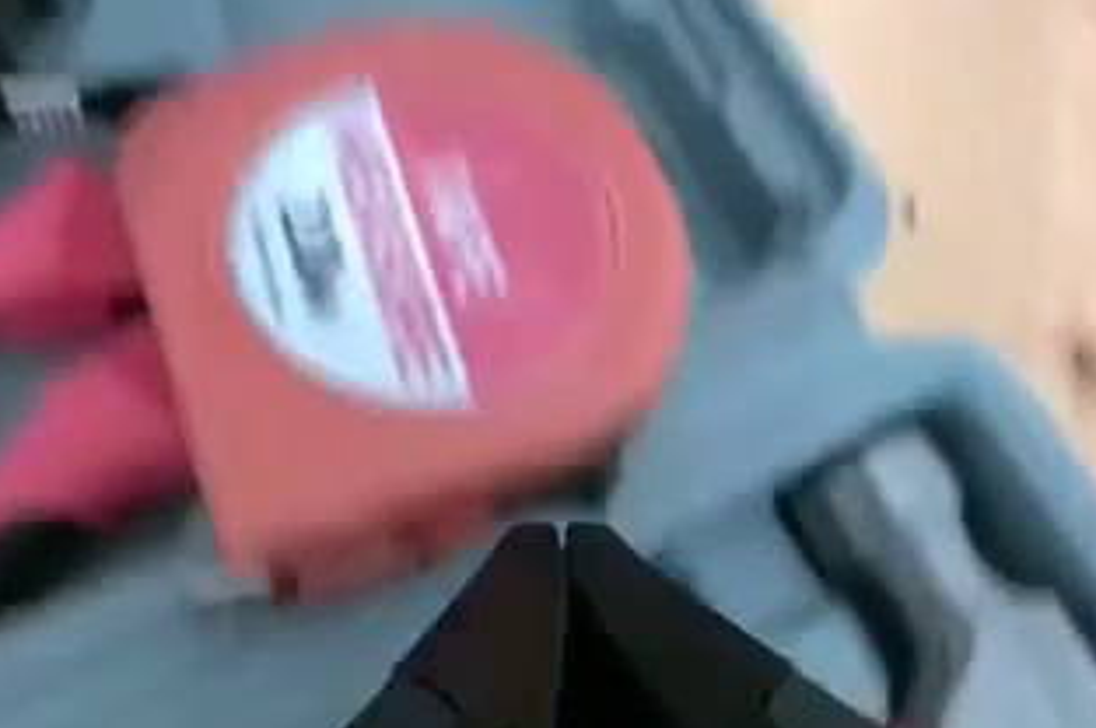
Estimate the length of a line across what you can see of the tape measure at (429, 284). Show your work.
True size ~ 5.2 cm
Endpoints: (168, 360), (676, 213)
Size in pixels = sqrt((676 - 168)**2 + (360 - 213)**2) = 529 px
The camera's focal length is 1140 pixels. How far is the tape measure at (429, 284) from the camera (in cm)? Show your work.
Depth = focal length * true size / size in pixels = 1140 * 5.2 / 529 = 11.2 cm
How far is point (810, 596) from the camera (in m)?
0.137
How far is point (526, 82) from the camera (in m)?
0.120
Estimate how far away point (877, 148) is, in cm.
18.5
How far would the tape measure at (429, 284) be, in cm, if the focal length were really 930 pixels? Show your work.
Depth = focal length * true size / size in pixels = 930 * 5.2 / 529 = 9.1 cm
